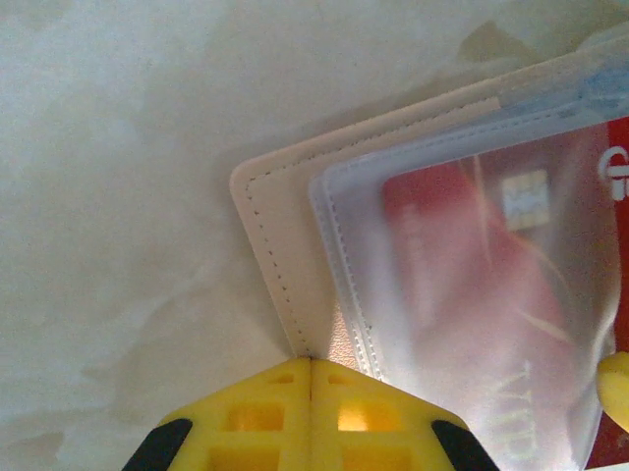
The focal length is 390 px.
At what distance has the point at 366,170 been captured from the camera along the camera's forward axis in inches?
3.14

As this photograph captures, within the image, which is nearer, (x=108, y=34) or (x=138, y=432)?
(x=108, y=34)

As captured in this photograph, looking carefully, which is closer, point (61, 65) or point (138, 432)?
point (61, 65)

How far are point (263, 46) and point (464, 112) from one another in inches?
1.69

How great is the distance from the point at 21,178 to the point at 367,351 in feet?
0.262

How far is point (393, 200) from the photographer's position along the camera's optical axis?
8.2cm

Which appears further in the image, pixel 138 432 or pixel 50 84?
pixel 138 432

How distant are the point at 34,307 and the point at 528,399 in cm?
12.0

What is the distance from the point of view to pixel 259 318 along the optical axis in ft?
0.293

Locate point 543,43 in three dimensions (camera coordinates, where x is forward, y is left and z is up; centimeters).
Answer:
(8.3, -5.1, 4.2)

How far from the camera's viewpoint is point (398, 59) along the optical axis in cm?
7.8

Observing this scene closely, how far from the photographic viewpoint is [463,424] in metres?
0.063

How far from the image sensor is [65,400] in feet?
0.283

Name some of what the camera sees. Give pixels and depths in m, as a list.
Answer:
- card holder (270,255): 0.084 m

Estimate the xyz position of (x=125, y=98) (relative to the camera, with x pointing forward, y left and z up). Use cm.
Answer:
(7.0, 3.3, 2.6)

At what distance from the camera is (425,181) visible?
0.081 m

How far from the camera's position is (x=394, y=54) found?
77 mm

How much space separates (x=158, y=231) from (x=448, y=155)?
6.2cm
